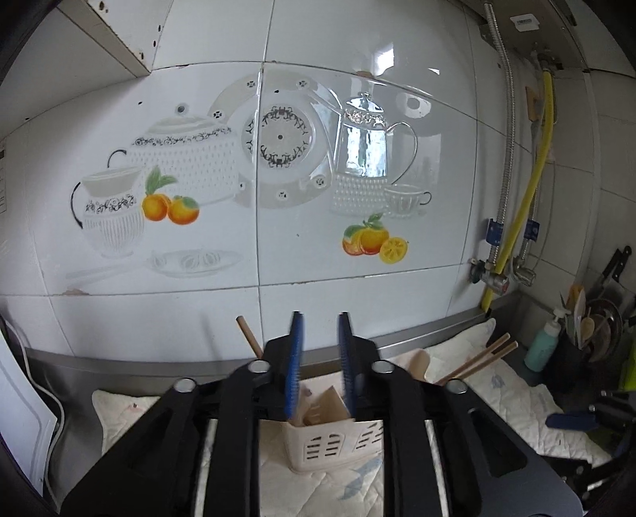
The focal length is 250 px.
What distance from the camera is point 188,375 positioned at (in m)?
0.260

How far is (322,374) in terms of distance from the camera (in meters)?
0.322

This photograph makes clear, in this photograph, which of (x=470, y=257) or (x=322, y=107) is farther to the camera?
(x=470, y=257)

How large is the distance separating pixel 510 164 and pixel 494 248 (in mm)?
149

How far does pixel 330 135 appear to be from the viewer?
24.2 cm

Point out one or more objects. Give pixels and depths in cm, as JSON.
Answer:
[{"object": "tiled wall", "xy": [278, 239], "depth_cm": 26.5}]

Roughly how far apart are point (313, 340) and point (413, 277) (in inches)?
6.85

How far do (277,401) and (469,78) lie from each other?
0.467m

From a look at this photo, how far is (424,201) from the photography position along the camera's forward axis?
31.0cm

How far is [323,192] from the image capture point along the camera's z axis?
0.262 metres

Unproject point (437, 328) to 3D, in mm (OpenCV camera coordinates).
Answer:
(209, 127, 391)

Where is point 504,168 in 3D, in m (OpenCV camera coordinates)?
(0.299, -0.144, 0.298)

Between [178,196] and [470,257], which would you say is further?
[470,257]

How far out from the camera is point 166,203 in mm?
211

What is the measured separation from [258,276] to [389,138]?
226mm

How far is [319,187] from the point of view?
0.259m

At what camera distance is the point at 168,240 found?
0.224 metres

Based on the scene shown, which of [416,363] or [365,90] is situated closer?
[365,90]
